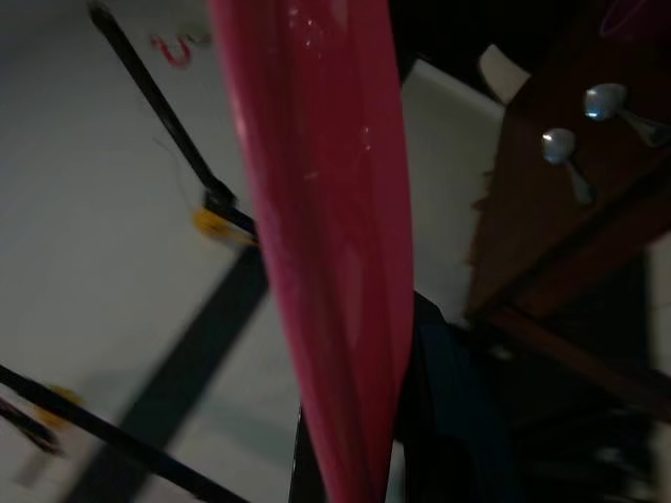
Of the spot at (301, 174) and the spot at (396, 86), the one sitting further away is the spot at (396, 86).
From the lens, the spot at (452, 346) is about 0.083 m away.
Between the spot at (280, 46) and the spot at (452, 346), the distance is 0.062 m.
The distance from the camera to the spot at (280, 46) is 0.069 m.
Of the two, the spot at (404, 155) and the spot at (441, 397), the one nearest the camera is the spot at (441, 397).
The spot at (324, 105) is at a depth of 0.078 m.
